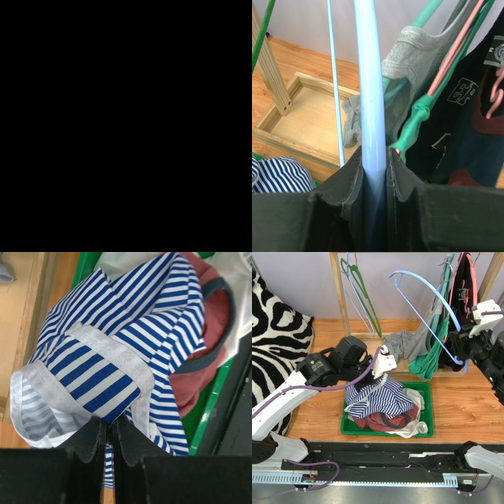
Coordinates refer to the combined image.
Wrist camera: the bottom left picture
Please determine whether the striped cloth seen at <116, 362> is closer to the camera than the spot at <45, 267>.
Yes.
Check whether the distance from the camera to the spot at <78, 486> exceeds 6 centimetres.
No.
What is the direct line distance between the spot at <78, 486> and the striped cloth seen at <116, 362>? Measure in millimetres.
About 93 millimetres.
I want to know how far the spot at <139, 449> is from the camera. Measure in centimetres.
About 7.7 centimetres.
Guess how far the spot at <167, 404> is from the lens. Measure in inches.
About 7.7 inches.
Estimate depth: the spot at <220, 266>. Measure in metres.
About 0.307 metres.
